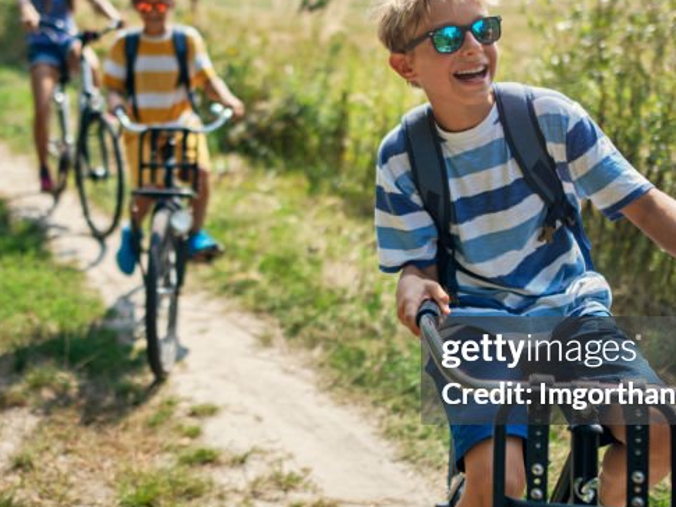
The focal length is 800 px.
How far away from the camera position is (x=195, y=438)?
4.29 meters

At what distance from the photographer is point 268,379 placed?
4958 mm

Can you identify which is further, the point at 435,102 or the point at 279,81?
the point at 279,81

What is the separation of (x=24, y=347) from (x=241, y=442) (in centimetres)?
171

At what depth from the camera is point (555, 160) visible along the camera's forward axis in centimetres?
246

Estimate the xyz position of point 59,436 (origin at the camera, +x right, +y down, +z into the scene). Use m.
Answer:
(-1.48, 0.97, 4.18)

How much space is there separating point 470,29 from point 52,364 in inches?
140

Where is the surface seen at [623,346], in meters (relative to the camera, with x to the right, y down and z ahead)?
(0.74, 0.24, 2.15)

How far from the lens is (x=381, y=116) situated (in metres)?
8.08

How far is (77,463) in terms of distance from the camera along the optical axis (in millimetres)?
3980

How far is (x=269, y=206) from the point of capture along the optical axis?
25.1ft

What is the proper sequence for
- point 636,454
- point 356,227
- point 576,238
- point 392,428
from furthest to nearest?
point 356,227
point 392,428
point 576,238
point 636,454

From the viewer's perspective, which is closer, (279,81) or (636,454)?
(636,454)

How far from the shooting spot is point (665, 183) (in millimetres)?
5177

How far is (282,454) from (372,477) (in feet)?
1.60

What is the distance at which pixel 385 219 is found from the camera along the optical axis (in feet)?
8.03

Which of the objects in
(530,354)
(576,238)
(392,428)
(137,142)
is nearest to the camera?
(530,354)

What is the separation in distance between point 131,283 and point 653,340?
3.78 m

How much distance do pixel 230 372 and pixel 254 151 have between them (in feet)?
15.4

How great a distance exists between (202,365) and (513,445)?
327cm

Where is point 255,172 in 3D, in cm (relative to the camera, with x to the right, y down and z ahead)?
(-91, -90, 866)

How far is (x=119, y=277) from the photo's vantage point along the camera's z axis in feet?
20.7
